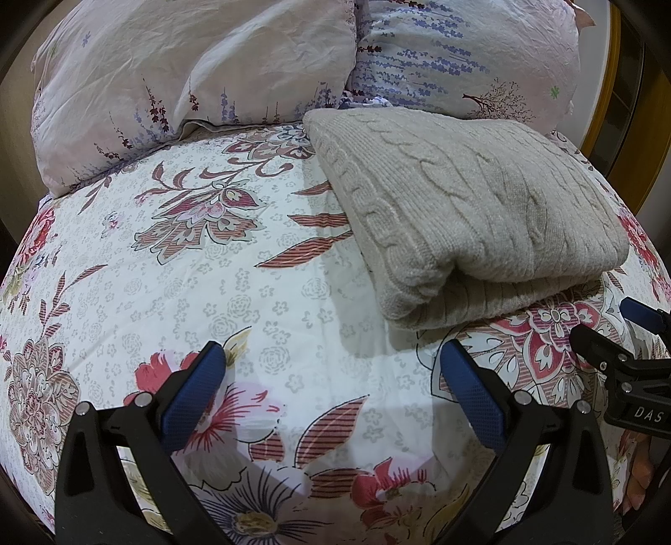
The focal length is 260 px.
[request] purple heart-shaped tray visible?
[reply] No.
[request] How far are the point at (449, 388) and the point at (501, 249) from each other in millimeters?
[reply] Approx. 62 mm.
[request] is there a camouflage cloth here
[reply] No.
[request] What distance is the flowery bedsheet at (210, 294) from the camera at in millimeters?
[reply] Approx. 123 mm.
